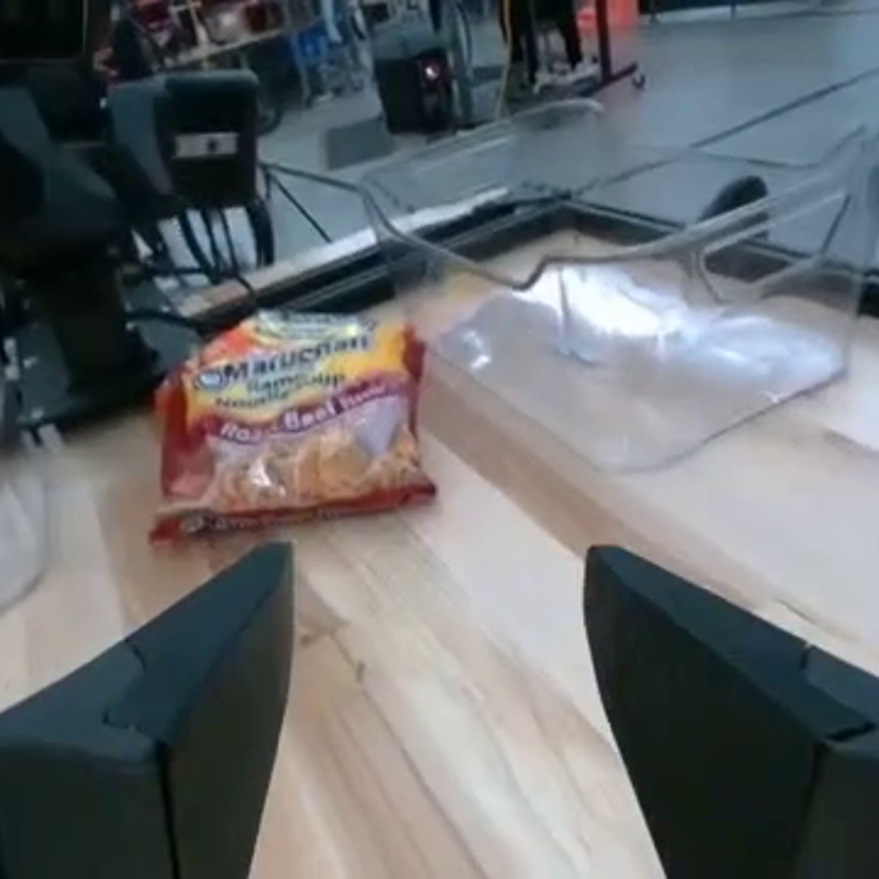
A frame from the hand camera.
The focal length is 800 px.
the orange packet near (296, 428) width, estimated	5.5 inches
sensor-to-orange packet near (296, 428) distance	16.0 inches
